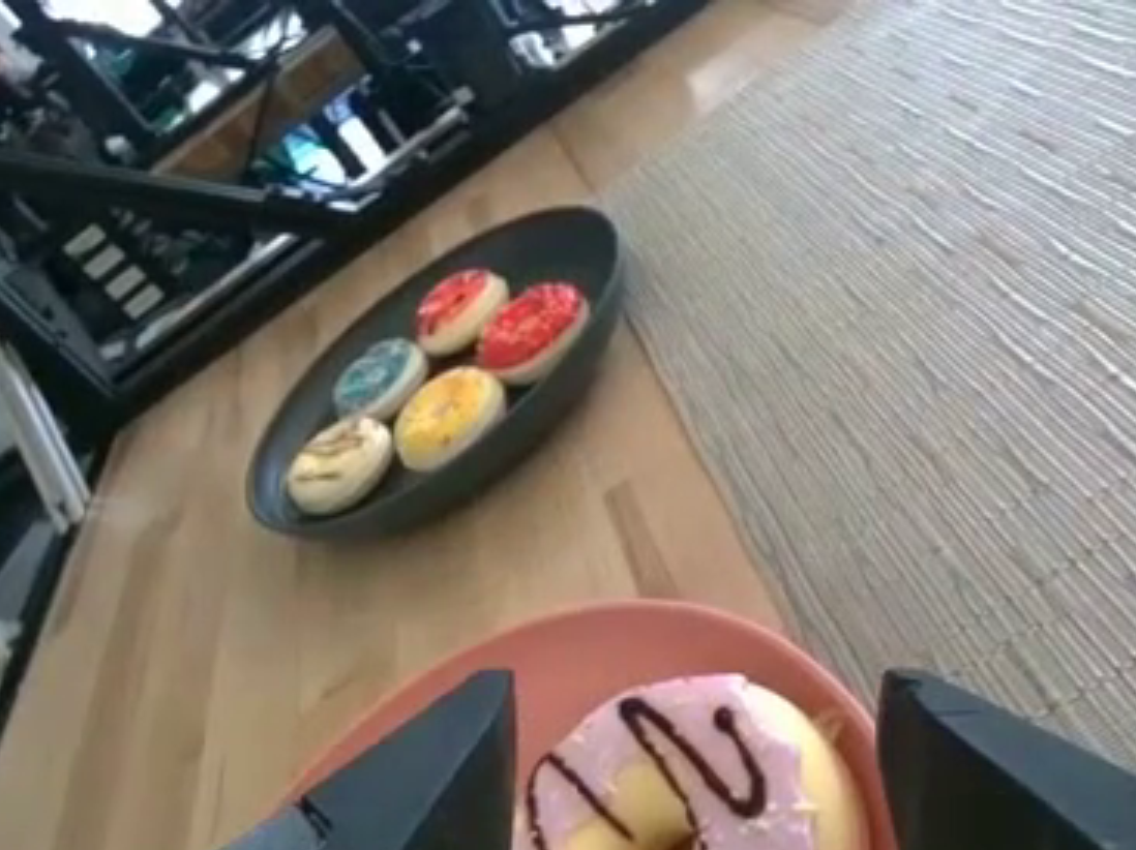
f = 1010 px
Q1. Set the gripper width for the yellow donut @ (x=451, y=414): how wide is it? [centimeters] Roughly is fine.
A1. about 5 centimeters

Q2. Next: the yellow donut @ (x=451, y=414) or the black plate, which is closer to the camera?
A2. the yellow donut

